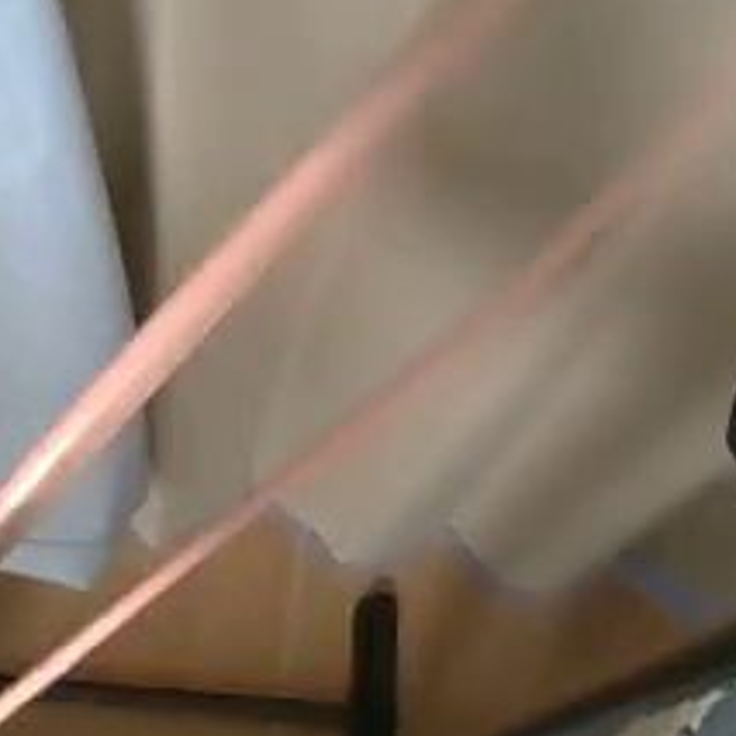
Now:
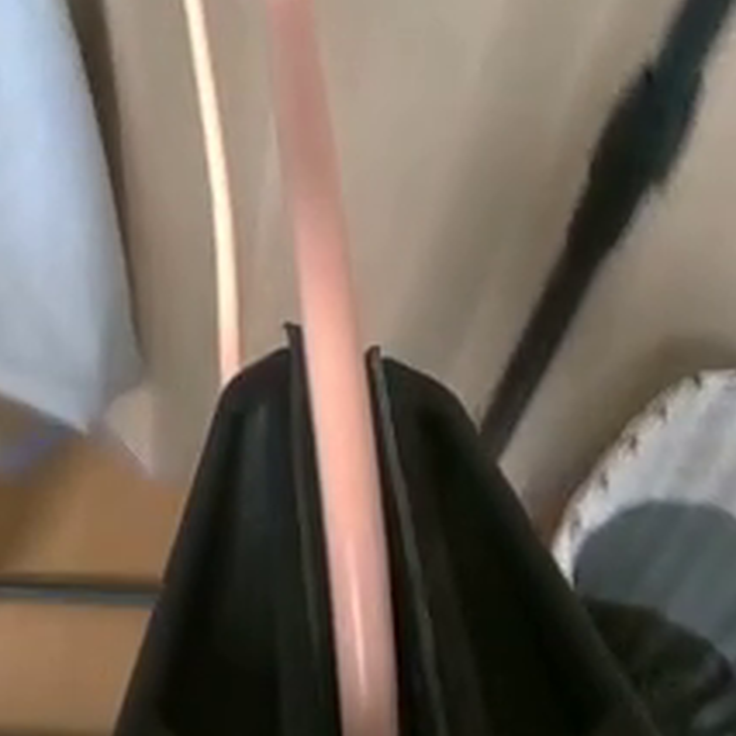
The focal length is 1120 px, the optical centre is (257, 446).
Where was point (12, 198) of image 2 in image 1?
[29, 378]
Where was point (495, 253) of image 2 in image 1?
[562, 386]
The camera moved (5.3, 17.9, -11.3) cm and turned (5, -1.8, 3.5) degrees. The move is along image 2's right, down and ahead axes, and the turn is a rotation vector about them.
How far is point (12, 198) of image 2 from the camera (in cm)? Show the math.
In image 1: (29, 378)
Lens distortion: small
With the camera's turn undone = (29, 378) rotated by (-5, 1.8, -3.5) degrees = (65, 489)
Shift in y = 489 - 198 = 291 px
Pixels from centre = 489 - 446 = 43 px
Depth = (focal length × move down - pixels from centre × move ahead) / shift = (1120 × 17.9 - 43 × (-11.3)) / 291 = (20048 - (-485.9)) / 291 = 20533.9 / 291 = 70.6 cm
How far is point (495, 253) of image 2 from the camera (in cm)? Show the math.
In image 1: (562, 386)
Lens distortion: small
With the camera's turn undone = (562, 386) rotated by (-5, 1.8, -3.5) degrees = (598, 464)
Shift in y = 464 - 253 = 211 px
Pixels from centre = 464 - 446 = 18 px
Depth = (focal length × move down - pixels from centre × move ahead) / shift = (1120 × 17.9 - 18 × (-11.3)) / 211 = (20048 - (-203.4)) / 211 = 20251.4 / 211 = 96.0 cm
